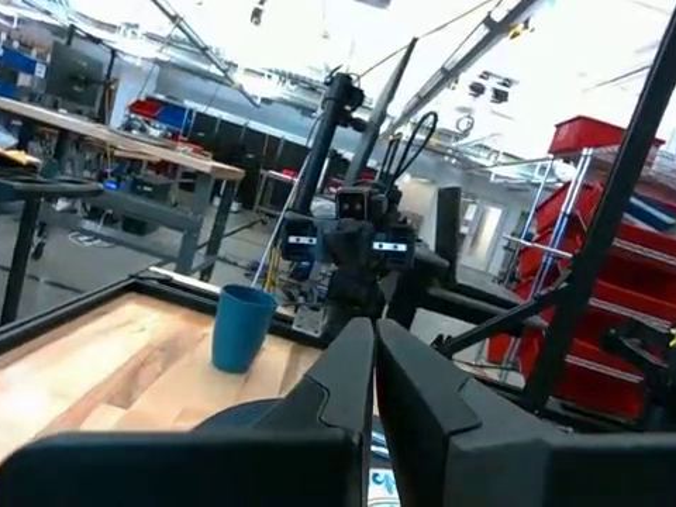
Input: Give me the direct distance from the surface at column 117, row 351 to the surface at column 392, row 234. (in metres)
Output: Roughly 0.390m.
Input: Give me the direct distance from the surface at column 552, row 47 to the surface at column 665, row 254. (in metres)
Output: Roughly 2.549m.
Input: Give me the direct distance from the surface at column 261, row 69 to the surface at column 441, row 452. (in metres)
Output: Roughly 5.133m.
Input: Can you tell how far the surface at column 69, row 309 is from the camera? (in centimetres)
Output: Roughly 59.4cm from the viewpoint.
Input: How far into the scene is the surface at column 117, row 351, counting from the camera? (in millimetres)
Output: About 565mm from the camera.
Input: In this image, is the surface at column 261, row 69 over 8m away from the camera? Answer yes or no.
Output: No
